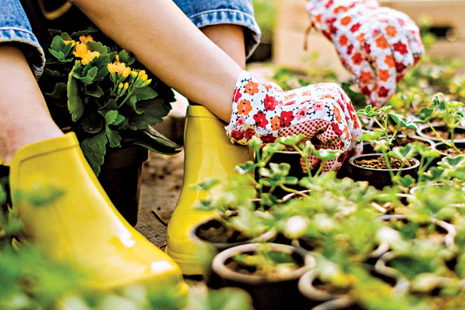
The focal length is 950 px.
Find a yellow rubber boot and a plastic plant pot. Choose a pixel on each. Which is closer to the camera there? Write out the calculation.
Yellow rubber boot: pixel (83, 220), depth ≈ 104.3 cm
Plastic plant pot: pixel (124, 179), depth ≈ 123.7 cm
Depths: 104.3 < 123.7
Closer to the camera: yellow rubber boot
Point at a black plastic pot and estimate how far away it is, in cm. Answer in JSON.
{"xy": [325, 295], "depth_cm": 89.5}
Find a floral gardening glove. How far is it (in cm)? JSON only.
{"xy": [294, 116], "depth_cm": 118.5}
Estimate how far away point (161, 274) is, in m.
1.01
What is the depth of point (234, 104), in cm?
118.8
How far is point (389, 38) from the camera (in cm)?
139.4
